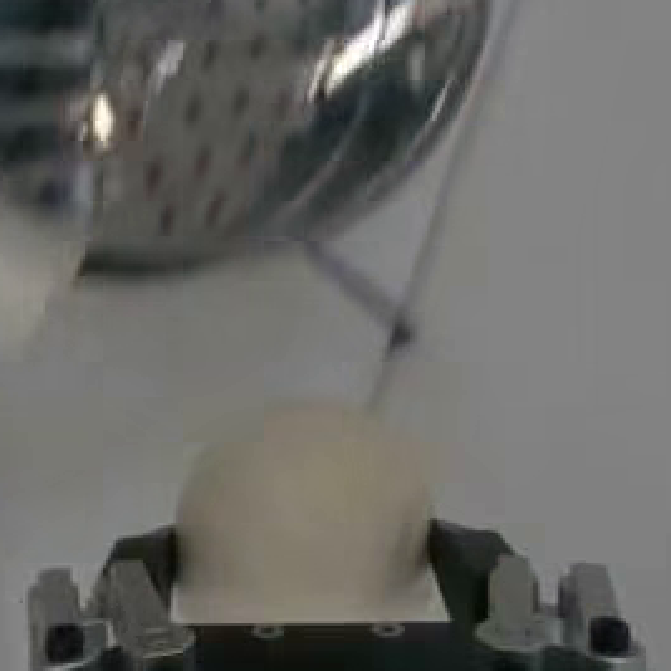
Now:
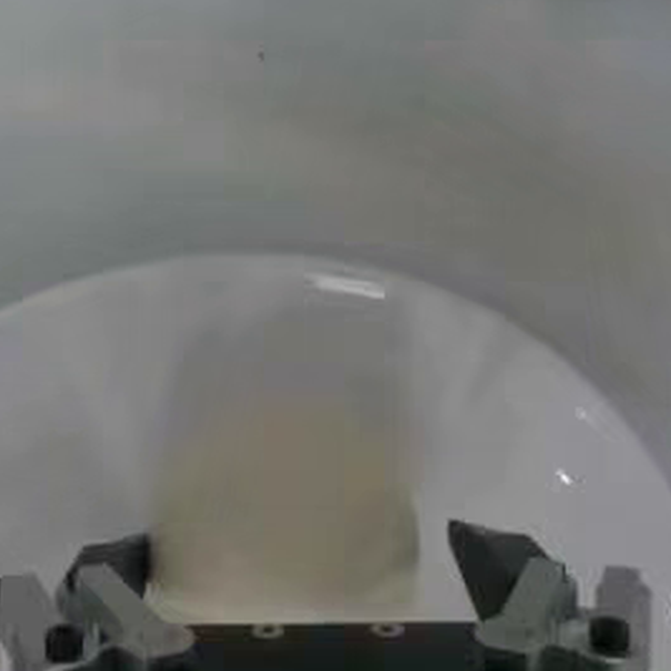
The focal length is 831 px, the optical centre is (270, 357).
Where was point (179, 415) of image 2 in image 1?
out of view
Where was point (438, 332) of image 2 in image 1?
out of view
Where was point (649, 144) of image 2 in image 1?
[5, 377]
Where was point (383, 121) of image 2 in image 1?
out of view
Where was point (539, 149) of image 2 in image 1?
out of view
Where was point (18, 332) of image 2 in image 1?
out of view
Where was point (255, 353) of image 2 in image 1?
out of view
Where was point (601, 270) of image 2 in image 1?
out of view
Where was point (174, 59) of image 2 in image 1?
out of view
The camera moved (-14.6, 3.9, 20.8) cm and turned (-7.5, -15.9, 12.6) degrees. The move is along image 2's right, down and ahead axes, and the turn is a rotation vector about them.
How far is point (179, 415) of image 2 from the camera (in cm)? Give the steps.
In image 1: out of view, so can't triangulate
Depth ~ 22.9 cm
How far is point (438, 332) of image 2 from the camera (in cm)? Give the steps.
In image 1: out of view, so can't triangulate
Depth ~ 23.3 cm
